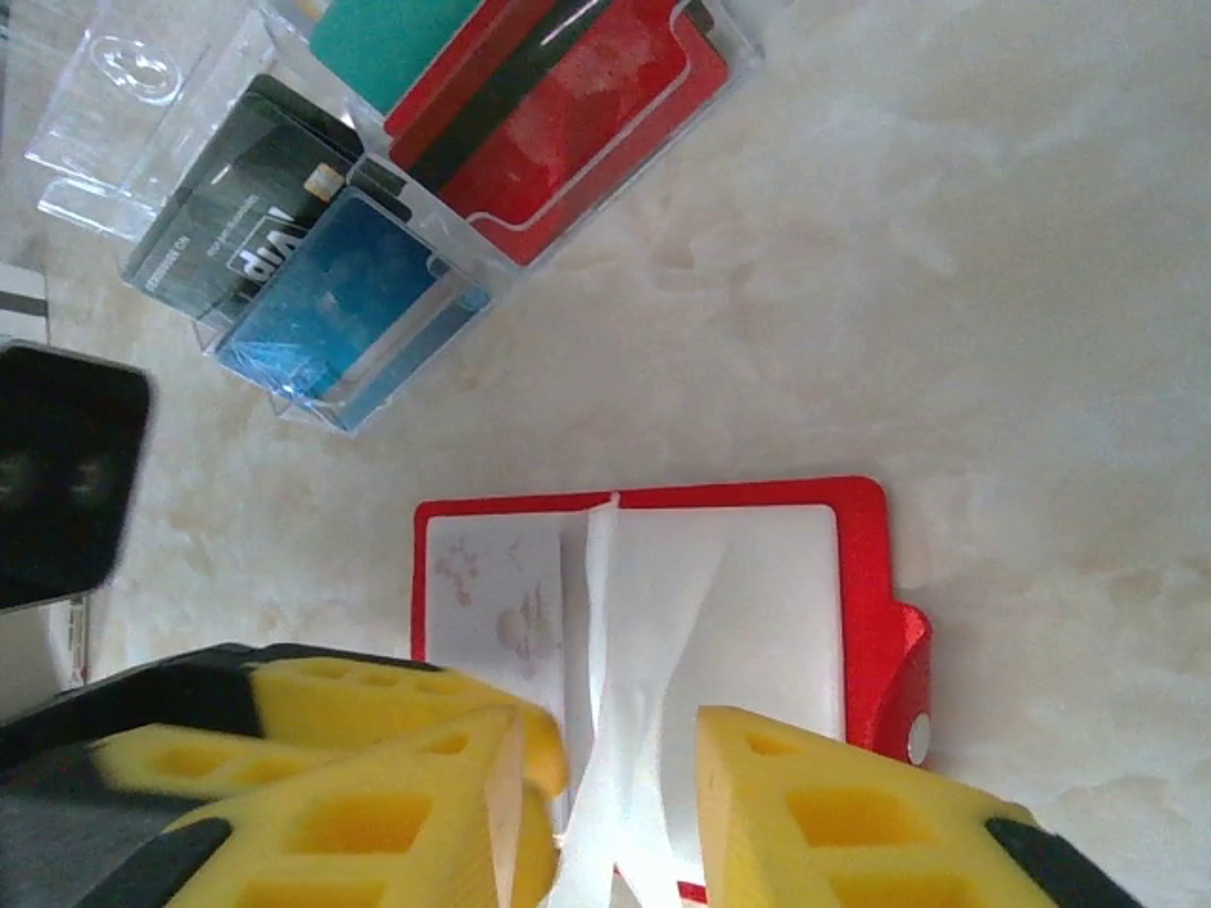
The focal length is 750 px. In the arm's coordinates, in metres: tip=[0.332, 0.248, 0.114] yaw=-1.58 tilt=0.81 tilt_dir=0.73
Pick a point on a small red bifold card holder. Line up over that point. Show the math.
Small red bifold card holder: pixel (757, 606)
Where the gripper would land: (856, 650)
Offset right in the picture: about -0.025 m
Offset up in the picture: about 0.010 m
Picture right, in the arm's axes = (cos(yaw), sin(yaw)) = (cos(-1.58), sin(-1.58)) = (-0.009, -1.000)
Picture up, in the arm's axes = (-sin(yaw), cos(yaw)) = (1.000, -0.009)
Move = offset right * picture right + offset up * picture up = -0.025 * (-0.009, -1.000) + 0.010 * (1.000, -0.009) = (0.010, 0.025) m
New position = tip + move = (0.332, 0.248) + (0.010, 0.025) = (0.342, 0.273) m
Distance to move = sqrt(0.010^2 + 0.025^2) = 0.027 m
Already lined up (within 0.02 m)? 0.027 >= 0.02, so no
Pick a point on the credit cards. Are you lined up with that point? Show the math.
Credit cards: pixel (351, 294)
Where the gripper would land: (856, 650)
Offset right in the picture: about -0.149 m
Offset up in the picture: about 0.108 m
Picture right, in the arm's axes = (cos(yaw), sin(yaw)) = (cos(-1.58), sin(-1.58)) = (-0.009, -1.000)
Picture up, in the arm's axes = (-sin(yaw), cos(yaw)) = (1.000, -0.009)
Move = offset right * picture right + offset up * picture up = -0.149 * (-0.009, -1.000) + 0.108 * (1.000, -0.009) = (0.109, 0.148) m
New position = tip + move = (0.332, 0.248) + (0.109, 0.148) = (0.441, 0.396) m
Distance to move = sqrt(0.109^2 + 0.148^2) = 0.184 m
Lined up (within 0.02 m)? 0.184 >= 0.02, so no
